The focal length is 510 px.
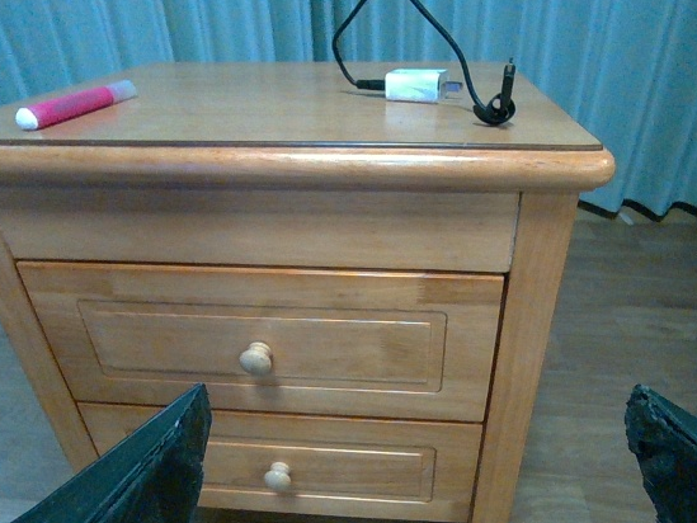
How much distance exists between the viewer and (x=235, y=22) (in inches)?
48.61

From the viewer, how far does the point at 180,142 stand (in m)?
0.333

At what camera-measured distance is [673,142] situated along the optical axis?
1.271 metres

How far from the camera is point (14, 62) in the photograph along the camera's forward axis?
1.326 meters

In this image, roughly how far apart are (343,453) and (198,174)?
0.291 m

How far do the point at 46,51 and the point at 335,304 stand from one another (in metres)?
1.307

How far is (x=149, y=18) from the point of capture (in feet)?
4.049

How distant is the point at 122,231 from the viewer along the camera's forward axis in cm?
37.3

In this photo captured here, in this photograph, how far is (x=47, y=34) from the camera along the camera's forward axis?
128.1 centimetres

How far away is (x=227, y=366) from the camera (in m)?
0.429

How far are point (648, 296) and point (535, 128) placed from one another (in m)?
0.920

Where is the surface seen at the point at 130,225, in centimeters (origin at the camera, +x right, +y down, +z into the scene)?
(-15.7, -2.6, 37.0)

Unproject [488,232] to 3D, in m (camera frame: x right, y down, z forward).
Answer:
(0.094, -0.019, 0.339)

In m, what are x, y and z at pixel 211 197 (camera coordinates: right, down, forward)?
(-0.093, -0.043, 0.350)

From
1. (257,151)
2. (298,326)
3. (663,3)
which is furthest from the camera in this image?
(663,3)

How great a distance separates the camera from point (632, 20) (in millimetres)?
1140

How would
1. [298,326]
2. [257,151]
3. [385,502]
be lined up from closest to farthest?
[257,151] < [298,326] < [385,502]

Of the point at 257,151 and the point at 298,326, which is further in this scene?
the point at 298,326

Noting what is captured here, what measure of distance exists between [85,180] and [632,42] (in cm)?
125.4

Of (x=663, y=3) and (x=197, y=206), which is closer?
(x=197, y=206)

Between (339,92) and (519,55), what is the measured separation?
0.905 meters

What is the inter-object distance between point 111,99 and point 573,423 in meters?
0.745
